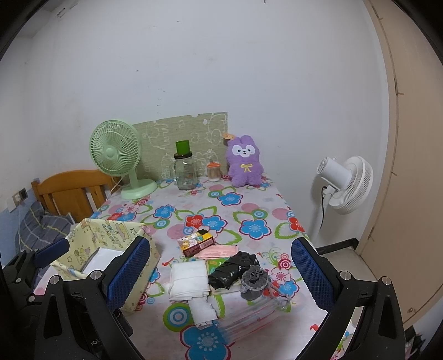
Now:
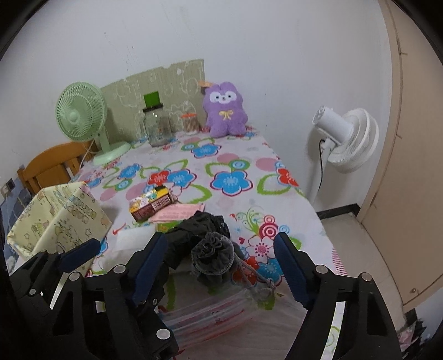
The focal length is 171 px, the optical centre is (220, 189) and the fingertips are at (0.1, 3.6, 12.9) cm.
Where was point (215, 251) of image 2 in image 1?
[259, 275]
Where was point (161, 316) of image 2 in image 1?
[216, 322]
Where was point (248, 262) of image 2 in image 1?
[273, 284]
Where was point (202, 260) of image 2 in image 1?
[251, 281]
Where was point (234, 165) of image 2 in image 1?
[256, 214]
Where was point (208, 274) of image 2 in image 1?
[253, 290]
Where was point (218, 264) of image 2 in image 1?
[261, 283]
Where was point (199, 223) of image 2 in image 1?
[243, 259]
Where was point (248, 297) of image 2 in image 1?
[275, 304]
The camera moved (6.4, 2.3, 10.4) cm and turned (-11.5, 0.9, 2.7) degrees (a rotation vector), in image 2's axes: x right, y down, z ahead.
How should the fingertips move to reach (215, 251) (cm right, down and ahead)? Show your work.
Same point in image 1: (259, 275)
Lens distortion: too large to triangulate
Estimated depth ~ 14.6 cm
Right of the camera ~ -0.4 cm
Down from the camera ~ 5.5 cm
Offset = (right, down, depth) - fingertips = (-0.4, 5.5, 14.6) - (0.1, 3.6, 12.9) = (-0.5, 1.9, 1.7) cm
Would the fingertips close on that exact spot? no
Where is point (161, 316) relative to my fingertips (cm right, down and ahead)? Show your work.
Same point in image 1: (216, 322)
Lens distortion: too large to triangulate
Estimated depth ~ 14.0 cm
Right of the camera ~ -6.4 cm
Down from the camera ~ 13.9 cm
Offset = (right, down, depth) - fingertips = (-6.4, 13.9, 14.0) - (0.1, 3.6, 12.9) = (-6.5, 10.3, 1.1) cm
Would the fingertips close on that exact spot? no
